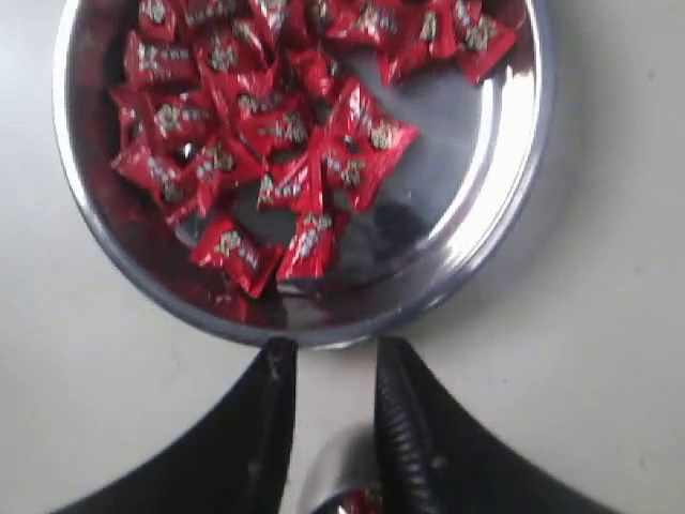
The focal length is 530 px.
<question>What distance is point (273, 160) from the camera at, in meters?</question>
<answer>0.275</answer>
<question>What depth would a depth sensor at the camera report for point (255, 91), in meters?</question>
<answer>0.257</answer>
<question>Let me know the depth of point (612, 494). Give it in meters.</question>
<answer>0.257</answer>
